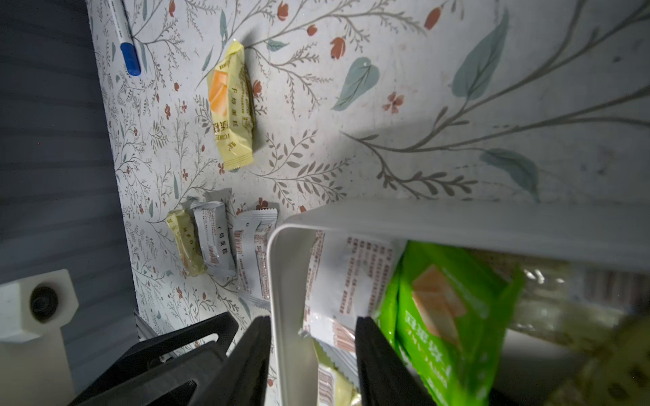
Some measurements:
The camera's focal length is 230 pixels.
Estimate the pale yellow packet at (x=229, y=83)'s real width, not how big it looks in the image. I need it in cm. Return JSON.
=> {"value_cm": 3.5}
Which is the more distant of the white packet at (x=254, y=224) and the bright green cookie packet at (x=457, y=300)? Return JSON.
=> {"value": "white packet"}
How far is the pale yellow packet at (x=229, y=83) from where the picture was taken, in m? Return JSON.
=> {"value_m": 0.175}
